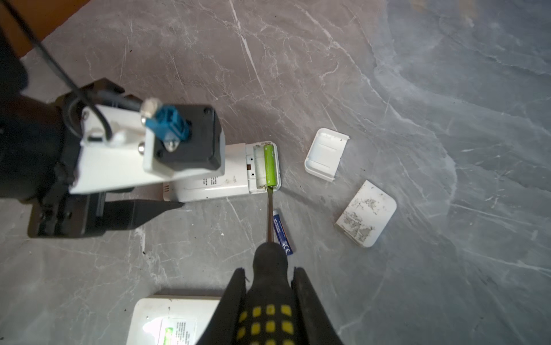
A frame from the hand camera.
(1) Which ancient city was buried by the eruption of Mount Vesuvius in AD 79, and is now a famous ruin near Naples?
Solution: Pompeii
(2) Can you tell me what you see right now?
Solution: I see a white device with an open battery compartment being worked on with a black-and-yellow-handled tool, with another gripper on the left and some loose white plastic parts nearby on a grey marbled surface.
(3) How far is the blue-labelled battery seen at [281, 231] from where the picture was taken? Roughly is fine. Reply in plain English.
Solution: Maybe 191 millimetres.
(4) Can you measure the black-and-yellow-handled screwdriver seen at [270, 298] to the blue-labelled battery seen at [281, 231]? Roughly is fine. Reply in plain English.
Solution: Just about 126 millimetres.
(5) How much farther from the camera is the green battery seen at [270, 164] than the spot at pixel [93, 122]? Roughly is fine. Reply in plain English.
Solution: Around 104 millimetres, I think.
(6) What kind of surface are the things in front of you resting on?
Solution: A grey, marble-patterned surface
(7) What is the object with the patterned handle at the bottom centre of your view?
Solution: A black-and-yellow-handled screwdriver
